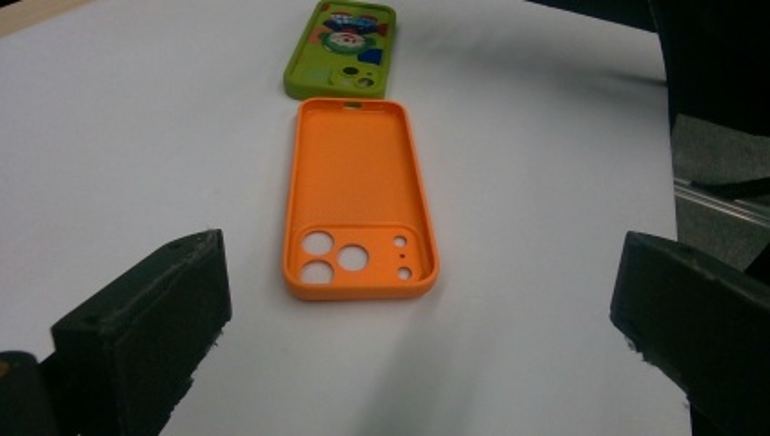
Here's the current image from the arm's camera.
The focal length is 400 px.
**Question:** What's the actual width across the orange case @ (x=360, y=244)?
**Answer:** 0.076m

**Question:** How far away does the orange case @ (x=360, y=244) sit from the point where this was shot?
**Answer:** 0.208m

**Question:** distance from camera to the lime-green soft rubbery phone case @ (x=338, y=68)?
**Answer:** 0.303m

